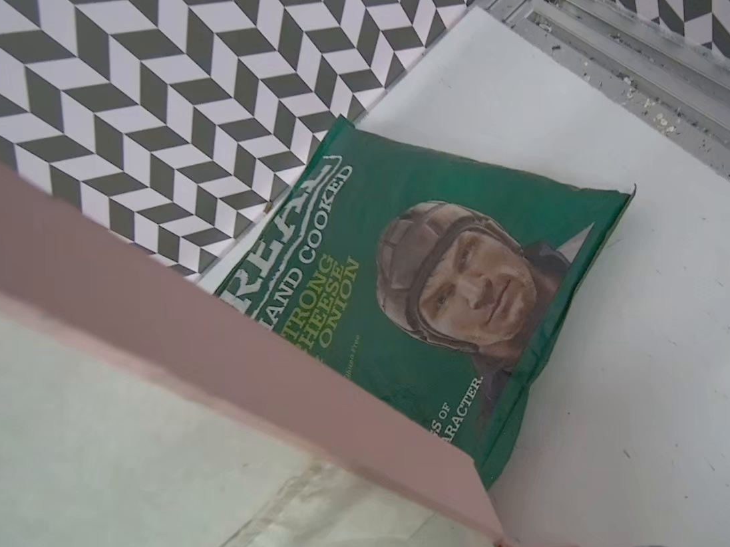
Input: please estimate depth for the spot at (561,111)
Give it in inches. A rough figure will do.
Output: Roughly 11 in from the viewpoint.
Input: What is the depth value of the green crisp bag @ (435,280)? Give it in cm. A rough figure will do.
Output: 24 cm.
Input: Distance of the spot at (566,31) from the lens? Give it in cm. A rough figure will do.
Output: Approximately 32 cm.
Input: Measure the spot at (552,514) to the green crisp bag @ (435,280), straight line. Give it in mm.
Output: 121 mm or so.
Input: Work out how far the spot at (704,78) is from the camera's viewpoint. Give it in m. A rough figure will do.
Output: 0.25 m.
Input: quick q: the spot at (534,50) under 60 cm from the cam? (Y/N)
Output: Y.
